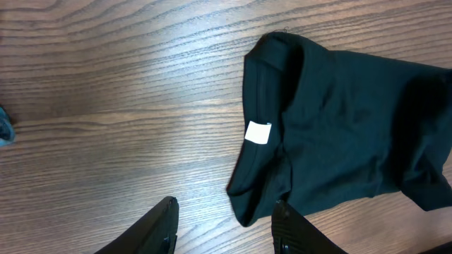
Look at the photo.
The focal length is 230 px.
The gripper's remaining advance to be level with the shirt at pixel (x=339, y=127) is 22 cm.
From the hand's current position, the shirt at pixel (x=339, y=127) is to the right.
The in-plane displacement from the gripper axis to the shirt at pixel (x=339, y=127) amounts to 16 cm right and 7 cm down.
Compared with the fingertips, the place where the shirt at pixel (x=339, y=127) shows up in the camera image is higher.
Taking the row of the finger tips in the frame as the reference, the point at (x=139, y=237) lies below it.
